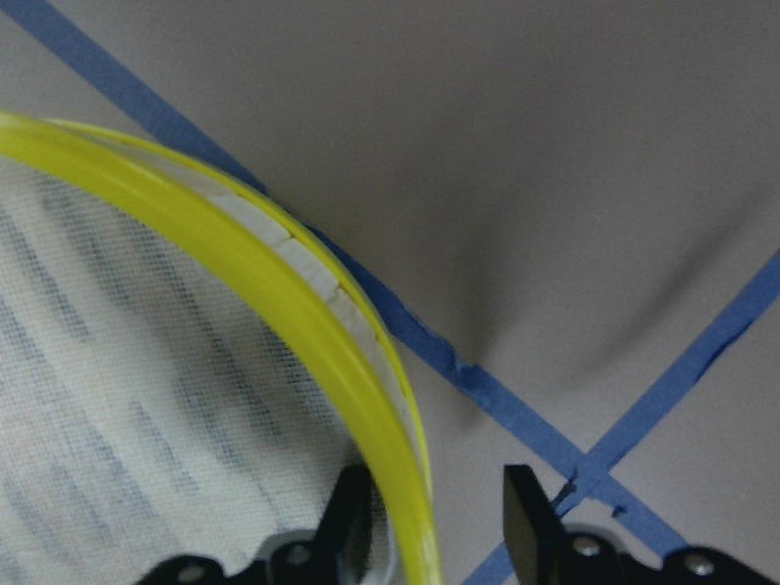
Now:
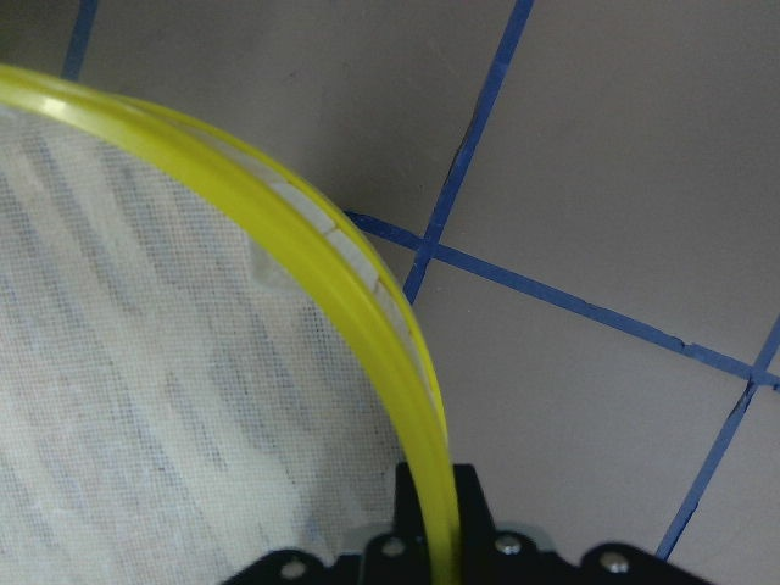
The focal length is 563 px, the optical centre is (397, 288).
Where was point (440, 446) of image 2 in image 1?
moved
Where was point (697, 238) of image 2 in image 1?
[549, 138]
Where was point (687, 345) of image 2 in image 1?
[463, 365]
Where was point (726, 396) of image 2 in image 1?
hidden
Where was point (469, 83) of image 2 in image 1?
out of view
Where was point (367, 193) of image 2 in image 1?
out of view
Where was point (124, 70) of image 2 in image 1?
out of view
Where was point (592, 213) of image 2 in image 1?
out of view
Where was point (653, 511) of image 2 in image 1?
out of view
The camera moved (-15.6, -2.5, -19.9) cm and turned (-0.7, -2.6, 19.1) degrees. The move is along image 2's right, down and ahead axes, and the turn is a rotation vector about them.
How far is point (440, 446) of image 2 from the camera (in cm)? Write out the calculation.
Match in image 1: it moved, so can't triangulate
Estimated depth ≈ 12.0 cm
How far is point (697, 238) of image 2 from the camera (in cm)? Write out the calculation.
Match in image 1: (549, 138)
Lens distortion: small
Without the rotation = (549, 138) rotated by (0.7, 2.6, -19.1) degrees = (517, 83)
Shift in x = 517 - 697 = -180 px
Pixels from centre = 517 - 397 = 120 px
Depth = (focal length * move right - pixels from centre * move ahead) / shift = (563 * (-15.6) - 120 * (-19.9)) / (-180) = (-8782.8 - (-2388)) / (-180) = -6394.8 / (-180) = 35.5 cm
